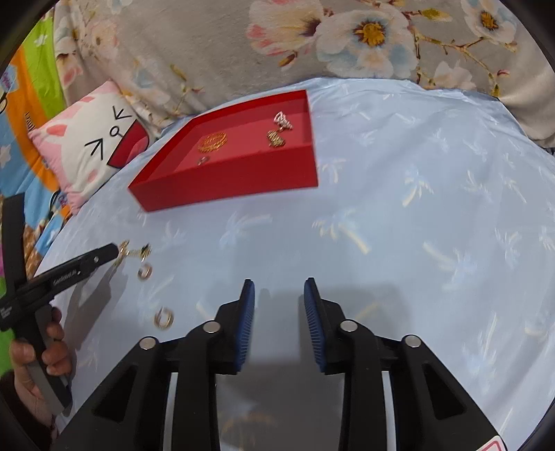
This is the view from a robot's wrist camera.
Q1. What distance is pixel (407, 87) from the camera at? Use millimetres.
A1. 318 mm

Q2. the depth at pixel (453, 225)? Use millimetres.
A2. 142 mm

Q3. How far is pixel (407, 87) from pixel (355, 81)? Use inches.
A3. 4.7 in

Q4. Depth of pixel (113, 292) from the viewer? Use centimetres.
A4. 17.9 cm

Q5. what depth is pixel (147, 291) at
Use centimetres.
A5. 17.2 cm

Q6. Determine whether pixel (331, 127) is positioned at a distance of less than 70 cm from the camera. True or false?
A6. True

